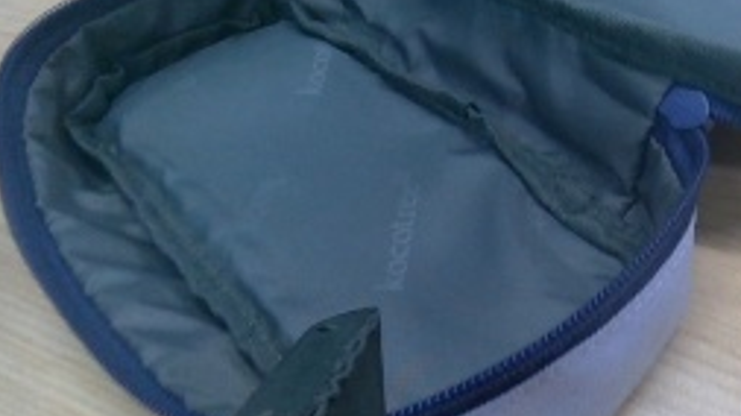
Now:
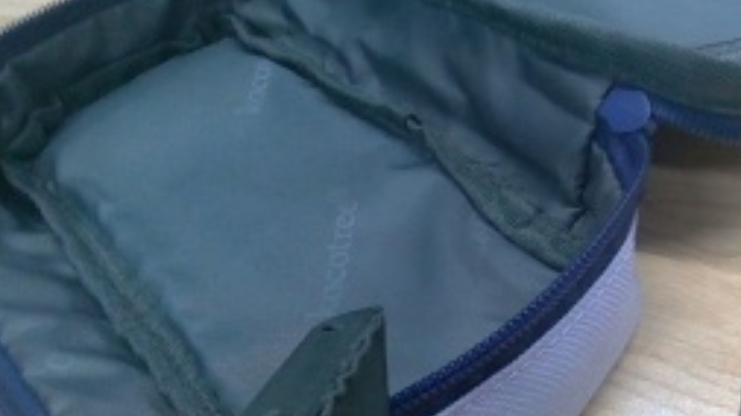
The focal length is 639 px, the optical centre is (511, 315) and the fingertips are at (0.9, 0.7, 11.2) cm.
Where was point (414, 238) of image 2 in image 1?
[475, 219]
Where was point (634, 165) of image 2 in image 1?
[693, 161]
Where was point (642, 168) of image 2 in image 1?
[703, 165]
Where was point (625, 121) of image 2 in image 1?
[685, 119]
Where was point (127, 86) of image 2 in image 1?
[186, 60]
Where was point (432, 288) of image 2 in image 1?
[493, 266]
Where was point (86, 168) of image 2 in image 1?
[149, 135]
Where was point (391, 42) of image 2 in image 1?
[451, 33]
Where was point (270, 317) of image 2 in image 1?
[340, 287]
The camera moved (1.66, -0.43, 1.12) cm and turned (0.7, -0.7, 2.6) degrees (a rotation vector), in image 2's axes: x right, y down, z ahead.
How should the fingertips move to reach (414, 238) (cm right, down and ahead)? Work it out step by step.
Match in image 1: (475, 219)
Lens distortion: small
Without the rotation = (475, 219) rotated by (-0.7, 0.7, -2.6) degrees = (479, 229)
Parallax in x = 479 − 414 = 65 px
Pixels from centre = 479 − 511 = -32 px
Depth = (focal length × move right − pixels from centre × move ahead) / parallax = (639 × 1.66 − (-32) × 1.12) / 65 = (1060.74 − (-35.84)) / 65 = 1096.58 / 65 = 16.9 cm
Right of the camera = (x − centre x) × depth / focal length = (414 − 511) × 16.9 / 639 = -2.6 cm
Down from the camera = (y − centre y) × depth / focal length = (238 − 315) × 16.9 / 639 = -2.0 cm
Offset = (right, down, depth) − fingertips = (-2.6, -2.0, 16.9) − (0.9, 0.7, 11.2) = (-3.5, -2.7, 5.7) cm
Between the fingers? no
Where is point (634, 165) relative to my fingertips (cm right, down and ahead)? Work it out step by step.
Match in image 1: (693, 161)
Lens distortion: small
Without the rotation = (693, 161) rotated by (-0.7, 0.7, -2.6) degrees = (694, 160)
Parallax in x = 694 − 634 = 60 px
Pixels from centre = 694 − 511 = 183 px
Depth = (focal length × move right − pixels from centre × move ahead) / parallax = (639 × 1.66 − 183 × 1.12) / 60 = (1060.74 − 204.96) / 60 = 855.78 / 60 = 14.3 cm
Right of the camera = (x − centre x) × depth / focal length = (634 − 511) × 14.3 / 639 = 2.8 cm
Down from the camera = (y − centre y) × depth / focal length = (165 − 315) × 14.3 / 639 = -3.4 cm
Offset = (right, down, depth) − fingertips = (2.8, -3.4, 14.3) − (0.9, 0.7, 11.2) = (1.9, -4.1, 3.1) cm
Between the fingers? no
